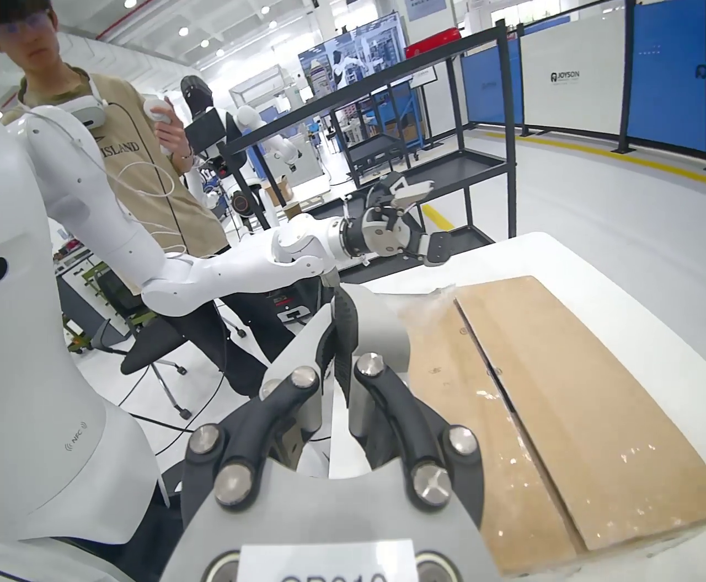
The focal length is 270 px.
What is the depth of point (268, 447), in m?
0.069
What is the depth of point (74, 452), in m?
0.309
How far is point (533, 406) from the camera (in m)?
0.253
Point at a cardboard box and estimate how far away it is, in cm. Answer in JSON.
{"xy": [589, 473], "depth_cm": 20.0}
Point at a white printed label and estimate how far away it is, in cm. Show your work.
Position in the image: (376, 560)
Edges: (239, 561), (415, 561)
Size in the image = 415 - 239 = 176 px
Actual size: about 3.5 cm
Distance = focal length * actual size / size in the image = 270 * 3.5 / 176 = 5.4 cm
